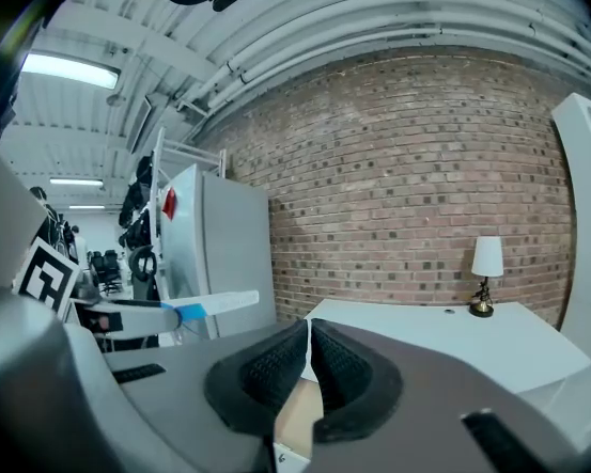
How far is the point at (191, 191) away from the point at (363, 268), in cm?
Around 96.3cm.
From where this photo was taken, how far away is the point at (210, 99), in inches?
Roughly 46.1in.
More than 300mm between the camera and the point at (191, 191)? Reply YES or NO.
YES
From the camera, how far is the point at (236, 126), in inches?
The depth is 53.2in.
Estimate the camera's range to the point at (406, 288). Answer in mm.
About 749mm from the camera.
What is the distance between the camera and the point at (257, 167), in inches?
Depth: 48.4in.
